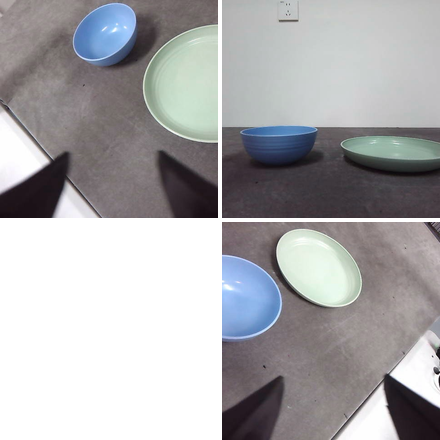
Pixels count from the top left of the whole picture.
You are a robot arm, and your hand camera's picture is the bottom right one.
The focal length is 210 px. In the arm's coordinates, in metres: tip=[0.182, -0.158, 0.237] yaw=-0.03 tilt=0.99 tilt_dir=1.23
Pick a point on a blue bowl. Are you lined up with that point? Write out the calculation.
Blue bowl: pixel (230, 297)
Where the gripper would land if it went straight down: (270, 427)
Error right in the picture: about -0.096 m
Error up in the picture: about 0.185 m
Picture right, in the arm's axes = (cos(yaw), sin(yaw)) = (cos(-0.03), sin(-0.03)) = (1.000, -0.030)
Picture up, in the arm's axes = (-sin(yaw), cos(yaw)) = (0.030, 1.000)
Move = error right * picture right + error up * picture up = -0.096 * (1.000, -0.030) + 0.185 * (0.030, 1.000) = (-0.090, 0.188) m
New position = tip + move = (0.182, -0.158) + (-0.090, 0.188) = (0.092, 0.030) m
Length of the move = sqrt((-0.090)^2 + 0.188^2) = 0.208 m
Lined up (within 0.02 m)? 0.208 >= 0.02, so no
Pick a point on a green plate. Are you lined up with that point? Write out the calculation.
Green plate: pixel (318, 266)
Where the gripper would land if it went straight down: (270, 427)
Error right in the picture: about 0.053 m
Error up in the picture: about 0.335 m
Picture right, in the arm's axes = (cos(yaw), sin(yaw)) = (cos(-0.03), sin(-0.03)) = (1.000, -0.030)
Picture up, in the arm's axes = (-sin(yaw), cos(yaw)) = (0.030, 1.000)
Move = error right * picture right + error up * picture up = 0.053 * (1.000, -0.030) + 0.335 * (0.030, 1.000) = (0.063, 0.333) m
New position = tip + move = (0.182, -0.158) + (0.063, 0.333) = (0.245, 0.175) m
Length of the move = sqrt(0.063^2 + 0.333^2) = 0.339 m
Lined up (within 0.02 m)? 0.339 >= 0.02, so no
